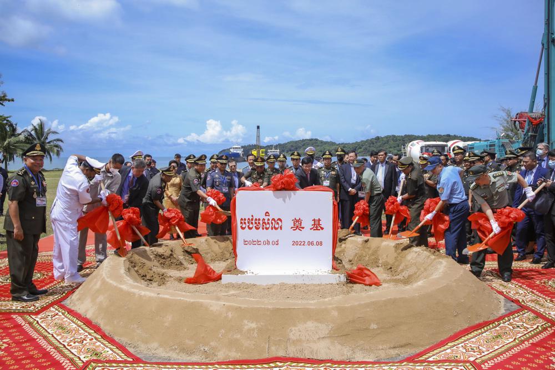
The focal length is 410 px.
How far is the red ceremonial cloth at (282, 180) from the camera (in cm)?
497.3
